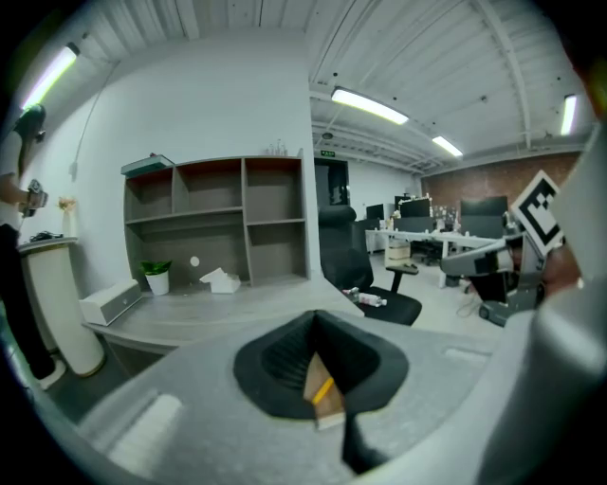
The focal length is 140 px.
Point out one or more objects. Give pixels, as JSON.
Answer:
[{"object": "screwdriver", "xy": [322, 389]}]

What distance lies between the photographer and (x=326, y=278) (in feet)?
3.193

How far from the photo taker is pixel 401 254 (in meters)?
2.410

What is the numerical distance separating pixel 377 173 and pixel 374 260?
7.803 feet

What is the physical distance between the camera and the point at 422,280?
5.973 feet

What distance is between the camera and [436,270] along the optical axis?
206.7 cm

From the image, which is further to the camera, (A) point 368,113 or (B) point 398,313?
(A) point 368,113

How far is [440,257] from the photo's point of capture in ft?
7.887

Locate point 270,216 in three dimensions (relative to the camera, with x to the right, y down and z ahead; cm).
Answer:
(-18.3, -11.5, 67.0)

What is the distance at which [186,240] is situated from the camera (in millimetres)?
572

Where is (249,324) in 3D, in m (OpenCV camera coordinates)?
(-0.156, 0.223, 0.330)

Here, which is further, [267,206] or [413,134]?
[413,134]

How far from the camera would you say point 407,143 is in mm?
2488

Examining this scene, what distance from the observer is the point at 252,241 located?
66.1cm

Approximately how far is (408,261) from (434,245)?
2.779 feet

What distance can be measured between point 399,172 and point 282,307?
490.8cm

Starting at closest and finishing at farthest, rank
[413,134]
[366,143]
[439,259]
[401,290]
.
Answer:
[401,290], [413,134], [439,259], [366,143]

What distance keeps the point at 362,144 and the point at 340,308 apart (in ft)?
11.692
